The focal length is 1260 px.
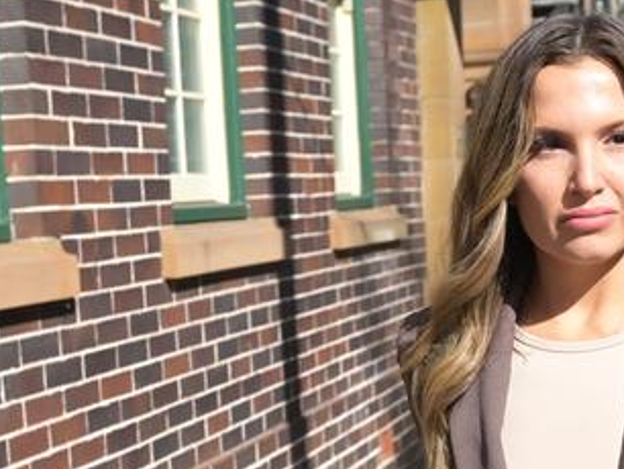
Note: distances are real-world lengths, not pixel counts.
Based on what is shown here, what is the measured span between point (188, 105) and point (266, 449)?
5.10 ft

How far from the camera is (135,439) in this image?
4.49m

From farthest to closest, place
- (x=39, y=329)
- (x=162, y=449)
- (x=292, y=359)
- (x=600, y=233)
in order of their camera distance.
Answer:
(x=292, y=359)
(x=162, y=449)
(x=39, y=329)
(x=600, y=233)

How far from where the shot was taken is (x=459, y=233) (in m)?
2.09

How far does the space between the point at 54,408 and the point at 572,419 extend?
2466 millimetres

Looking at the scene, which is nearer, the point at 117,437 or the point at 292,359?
the point at 117,437

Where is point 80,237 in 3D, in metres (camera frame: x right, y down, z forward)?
(-0.76, 0.01, 4.18)

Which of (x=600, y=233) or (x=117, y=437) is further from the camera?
(x=117, y=437)

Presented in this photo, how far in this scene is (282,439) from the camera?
579 cm

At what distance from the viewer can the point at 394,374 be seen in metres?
7.53

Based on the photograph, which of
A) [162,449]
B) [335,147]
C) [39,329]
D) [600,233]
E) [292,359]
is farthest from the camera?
[335,147]

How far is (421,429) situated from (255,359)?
11.8 ft

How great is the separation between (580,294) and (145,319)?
2.84 m

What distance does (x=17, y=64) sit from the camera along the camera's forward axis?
12.9 ft

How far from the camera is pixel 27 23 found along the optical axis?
393 cm

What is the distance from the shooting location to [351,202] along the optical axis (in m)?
7.14

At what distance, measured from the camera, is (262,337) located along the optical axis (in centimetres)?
564

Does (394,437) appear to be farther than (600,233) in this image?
Yes

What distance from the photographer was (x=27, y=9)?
392cm

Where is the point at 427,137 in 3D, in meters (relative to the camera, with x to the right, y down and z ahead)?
(0.78, -0.66, 8.60)

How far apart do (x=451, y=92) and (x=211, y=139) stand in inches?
138

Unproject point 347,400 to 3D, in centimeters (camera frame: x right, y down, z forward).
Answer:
(19, 88, 671)

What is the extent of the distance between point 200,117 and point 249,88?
0.36 m
